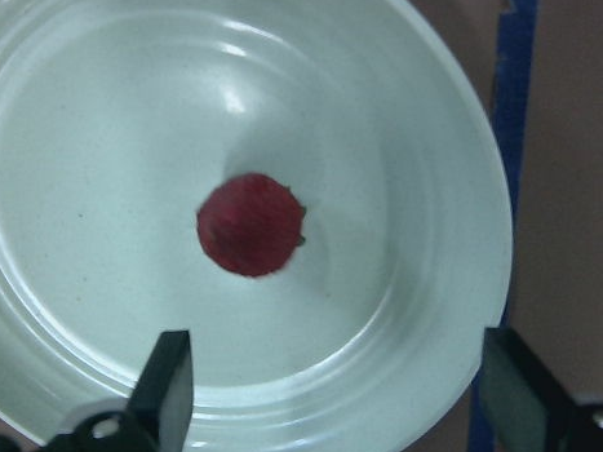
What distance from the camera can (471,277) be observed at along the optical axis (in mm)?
175

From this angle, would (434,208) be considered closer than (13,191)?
Yes

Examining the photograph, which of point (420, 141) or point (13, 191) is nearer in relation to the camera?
point (420, 141)

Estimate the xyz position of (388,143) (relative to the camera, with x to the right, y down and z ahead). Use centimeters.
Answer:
(2.5, -2.3, 17.2)

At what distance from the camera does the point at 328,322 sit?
206 millimetres

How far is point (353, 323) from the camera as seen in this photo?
20.3 centimetres

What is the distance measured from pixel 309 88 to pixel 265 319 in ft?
0.272

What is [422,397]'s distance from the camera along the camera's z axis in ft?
0.641

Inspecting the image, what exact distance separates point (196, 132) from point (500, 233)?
0.304ft

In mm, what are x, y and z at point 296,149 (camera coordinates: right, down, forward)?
(-2, -23, 181)

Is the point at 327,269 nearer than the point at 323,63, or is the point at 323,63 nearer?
the point at 323,63

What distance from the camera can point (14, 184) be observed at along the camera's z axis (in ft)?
0.649

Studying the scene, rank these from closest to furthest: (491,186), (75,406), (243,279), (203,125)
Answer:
1. (491,186)
2. (203,125)
3. (243,279)
4. (75,406)

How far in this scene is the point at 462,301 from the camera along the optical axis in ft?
0.591

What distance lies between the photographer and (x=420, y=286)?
18.8 cm

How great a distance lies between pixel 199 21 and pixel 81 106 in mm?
48

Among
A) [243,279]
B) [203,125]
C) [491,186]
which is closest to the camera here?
[491,186]

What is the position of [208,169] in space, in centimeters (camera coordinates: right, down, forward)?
(-2.9, -1.8, 18.9)

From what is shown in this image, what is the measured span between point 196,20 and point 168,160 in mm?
45

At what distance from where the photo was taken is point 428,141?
165mm

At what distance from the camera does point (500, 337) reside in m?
0.146

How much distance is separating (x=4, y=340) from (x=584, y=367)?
0.205m

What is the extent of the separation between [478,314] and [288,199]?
0.215 ft
